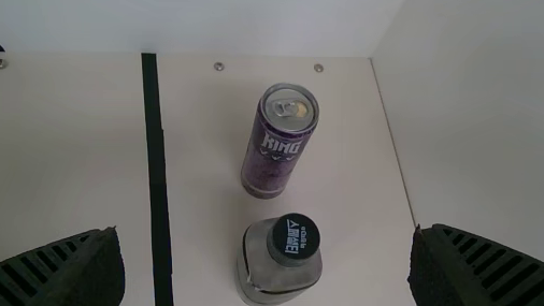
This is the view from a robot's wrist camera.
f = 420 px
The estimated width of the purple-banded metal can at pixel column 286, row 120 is 5.3 cm.
